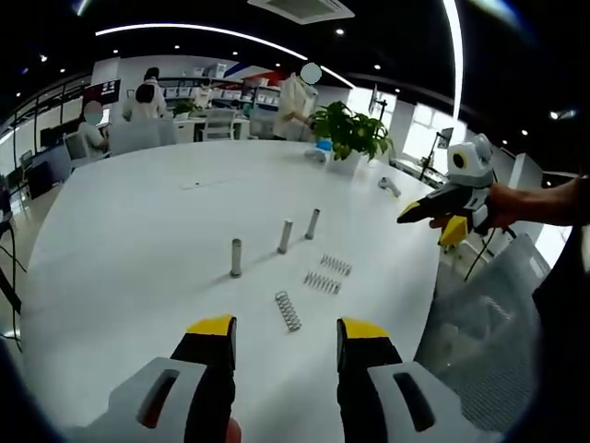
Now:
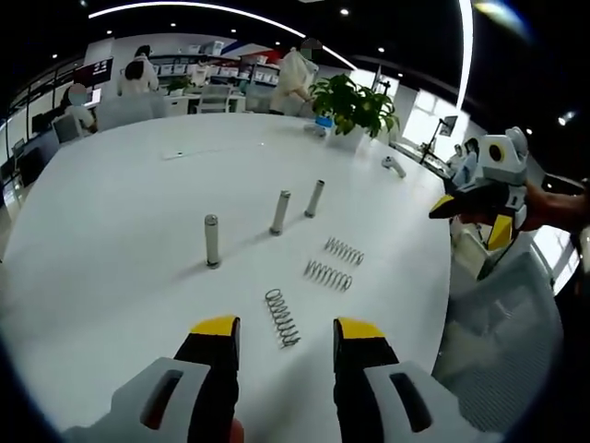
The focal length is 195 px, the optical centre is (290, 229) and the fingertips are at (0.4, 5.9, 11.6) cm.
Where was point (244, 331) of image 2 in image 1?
[250, 332]
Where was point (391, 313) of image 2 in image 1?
[378, 314]
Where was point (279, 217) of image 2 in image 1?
[285, 239]
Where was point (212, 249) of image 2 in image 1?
[236, 263]
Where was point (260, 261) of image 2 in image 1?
[270, 273]
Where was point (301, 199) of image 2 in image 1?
[302, 224]
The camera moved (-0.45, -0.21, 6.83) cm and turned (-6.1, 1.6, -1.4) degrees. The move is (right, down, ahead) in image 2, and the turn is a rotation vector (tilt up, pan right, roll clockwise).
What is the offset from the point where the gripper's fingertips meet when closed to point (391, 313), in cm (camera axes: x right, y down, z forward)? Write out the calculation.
Same point in image 1: (378, 314)
Lens distortion: too large to triangulate
Estimated depth ≈ 18.9 cm
Right of the camera ≈ 11.7 cm
Down from the camera ≈ 9.7 cm
Offset = (right, down, depth) − fingertips = (11.7, 9.7, 18.9) − (0.4, 5.9, 11.6) = (11.3, 3.8, 7.3) cm
Is that point where the fingertips would close? no
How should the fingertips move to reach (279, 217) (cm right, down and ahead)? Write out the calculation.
Same point in image 1: (285, 239)
Lens distortion: small
Without the rotation = (285, 239) rotated by (6.1, -1.6, 1.4) degrees = (280, 218)
Parallax in x = 280 − 279 = 1 px, too small to triangulate
Estimated depth ≈ 23.1 cm
Right of the camera = (x − centre x) × depth / focal length = (279 − 290) × 23.1 / 195 = -1.3 cm
Down from the camera = (y − centre y) × depth / focal length = (217 − 229) × 23.1 / 195 = -1.4 cm
Offset = (right, down, depth) − fingertips = (-1.3, -1.4, 23.1) − (0.4, 5.9, 11.6) = (-1.7, -7.3, 11.5) cm
Is that point where the fingertips would close? no
